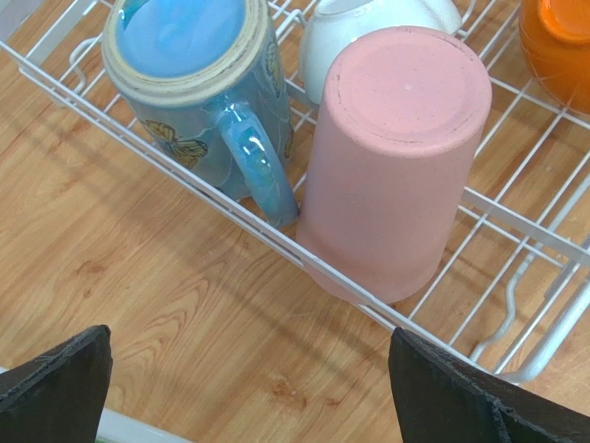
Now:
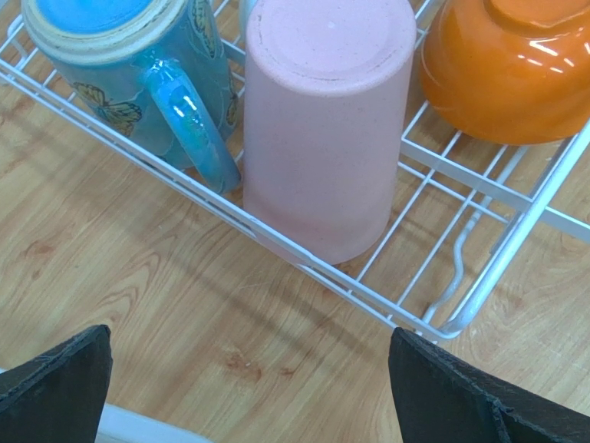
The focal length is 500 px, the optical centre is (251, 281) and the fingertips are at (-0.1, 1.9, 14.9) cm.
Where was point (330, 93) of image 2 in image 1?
[408, 154]
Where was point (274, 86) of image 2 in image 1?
[351, 144]
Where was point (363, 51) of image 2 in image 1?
[440, 113]
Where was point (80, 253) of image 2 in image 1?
[131, 275]
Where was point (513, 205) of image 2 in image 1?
[571, 253]
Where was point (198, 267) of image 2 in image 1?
[247, 294]
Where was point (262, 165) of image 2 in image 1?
[327, 208]
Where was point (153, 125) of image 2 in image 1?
[218, 161]
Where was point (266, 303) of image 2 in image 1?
[313, 333]
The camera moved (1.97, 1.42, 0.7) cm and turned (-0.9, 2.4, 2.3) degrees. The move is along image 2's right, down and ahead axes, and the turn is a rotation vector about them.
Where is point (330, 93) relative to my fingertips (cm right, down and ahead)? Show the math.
Match in image 1: (408, 154)
Lens distortion: small
With the camera's turn undone = (408, 154) rotated by (0.9, -2.4, -2.3) degrees = (381, 141)
Shift in x = 381 − 330 = 51 px
Pixels from centre = 381 − 251 = 130 px
Depth = (focal length × move right − pixels from centre × move ahead) / shift = (500 × 1.97 − 130 × 0.7) / 51 = (985 − 91) / 51 = 894 / 51 = 17.5 cm
Right of the camera = (x − centre x) × depth / focal length = (330 − 251) × 17.5 / 500 = 2.8 cm
Down from the camera = (y − centre y) × depth / focal length = (93 − 281) × 17.5 / 500 = -6.6 cm
From the fingertips = (right, down, depth) − fingertips = (2.8, -6.6, 17.5) − (-0.1, 1.9, 14.9) = (2.9, -8.5, 2.6) cm
Between the fingers? no
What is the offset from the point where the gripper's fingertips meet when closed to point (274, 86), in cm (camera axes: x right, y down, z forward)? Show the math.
Match in image 1: (351, 144)
Lens distortion: small
With the camera's turn undone = (351, 144) rotated by (0.9, -2.4, -2.3) degrees = (324, 133)
Shift in x = 324 − 274 = 50 px
Pixels from centre = 324 − 251 = 73 px
Depth = (focal length × move right − pixels from centre × move ahead) / shift = (500 × 1.97 − 73 × 0.7) / 50 = (985 − 51.1) / 50 = 933.9 / 50 = 18.7 cm
Right of the camera = (x − centre x) × depth / focal length = (274 − 251) × 18.7 / 500 = 0.9 cm
Down from the camera = (y − centre y) × depth / focal length = (86 − 281) × 18.7 / 500 = -7.3 cm
From the fingertips = (right, down, depth) − fingertips = (0.9, -7.3, 18.7) − (-0.1, 1.9, 14.9) = (1.0, -9.2, 3.8) cm
Between the fingers? no
